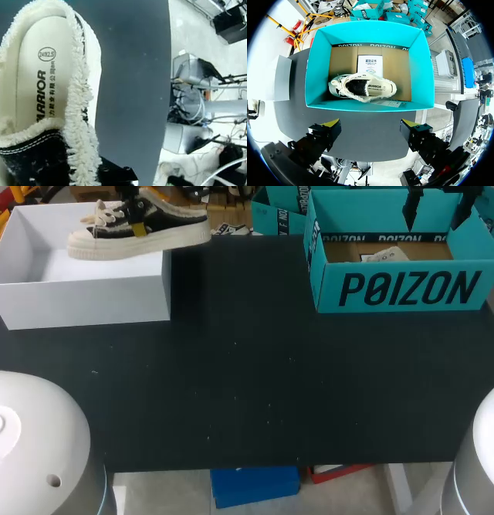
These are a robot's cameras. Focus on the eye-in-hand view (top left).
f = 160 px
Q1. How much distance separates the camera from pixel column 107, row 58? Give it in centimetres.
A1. The depth is 42.9 cm.

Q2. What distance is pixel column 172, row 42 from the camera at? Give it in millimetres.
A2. The camera is 1496 mm from pixel column 172, row 42.

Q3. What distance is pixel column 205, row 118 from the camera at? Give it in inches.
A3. About 48.8 in.

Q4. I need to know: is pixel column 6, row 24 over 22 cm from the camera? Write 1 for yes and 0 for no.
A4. 1

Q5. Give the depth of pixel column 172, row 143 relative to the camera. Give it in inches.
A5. Its depth is about 44.3 in.

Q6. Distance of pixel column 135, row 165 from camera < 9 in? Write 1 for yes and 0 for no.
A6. 0

